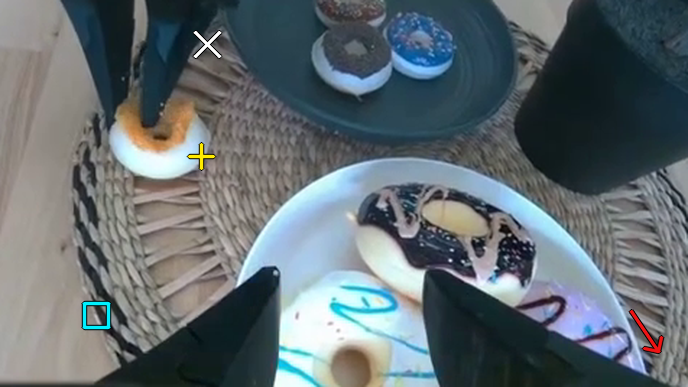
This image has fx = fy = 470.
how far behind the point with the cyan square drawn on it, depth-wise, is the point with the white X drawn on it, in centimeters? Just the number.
10.4
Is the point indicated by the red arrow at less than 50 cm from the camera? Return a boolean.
true
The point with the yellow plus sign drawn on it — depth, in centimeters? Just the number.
24.6
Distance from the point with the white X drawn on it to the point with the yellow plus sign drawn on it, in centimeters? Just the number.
9.4
